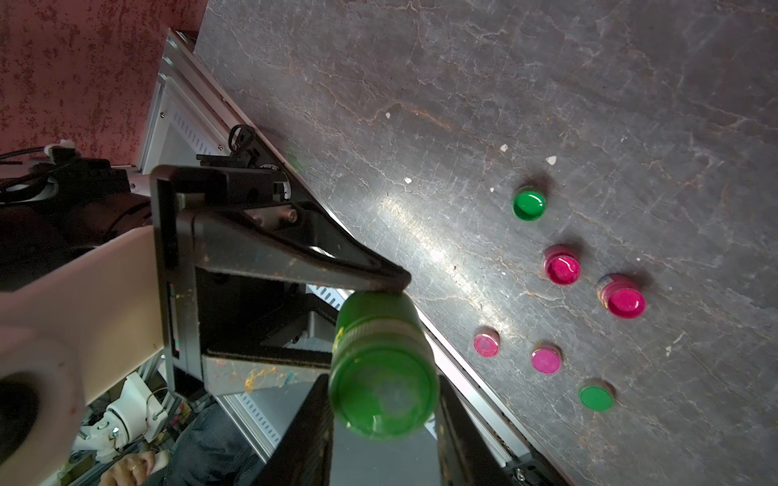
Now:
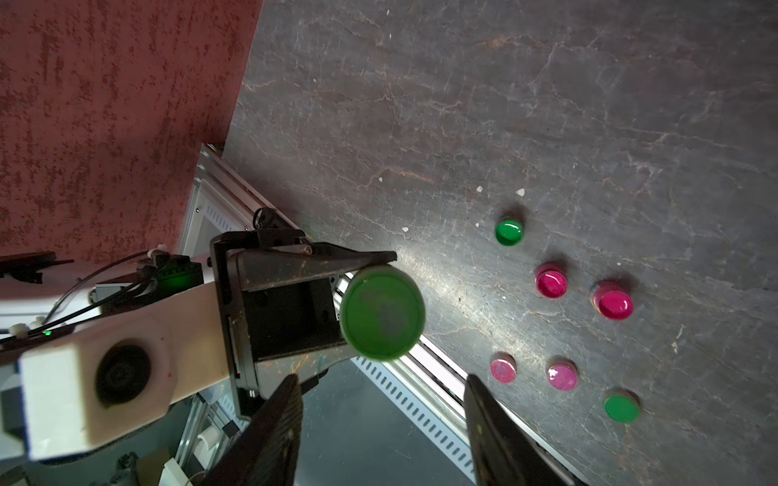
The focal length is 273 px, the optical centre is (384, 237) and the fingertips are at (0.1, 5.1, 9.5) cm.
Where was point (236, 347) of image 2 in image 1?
[177, 322]
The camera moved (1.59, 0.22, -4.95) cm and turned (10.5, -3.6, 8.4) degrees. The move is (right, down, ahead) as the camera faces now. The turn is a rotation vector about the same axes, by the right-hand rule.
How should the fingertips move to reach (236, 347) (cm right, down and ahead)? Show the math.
Match in image 1: (177, 322)
Lens distortion: small
Corrected for the turn = (177, 322) rotated by (-10.5, 3.6, -8.4) degrees = (205, 406)
Parallax in y = 406 - 347 = 59 px
Pixels from centre = 406 - 237 = 169 px
Depth = (focal length * move down - pixels from centre * move ahead) / parallax = (273 * 0.22 - 169 * (-4.95)) / 59 = (60.06 - (-836.55)) / 59 = 896.61 / 59 = 15.2 cm
Right of the camera: about -8.2 cm
Down from the camera: about 5.7 cm
Offset = (right, down, depth) - fingertips = (-8.2, 5.7, 15.2) - (0.1, 5.1, 9.5) = (-8.3, 0.6, 5.7) cm
If I closed now, would that point be between the fingertips? no
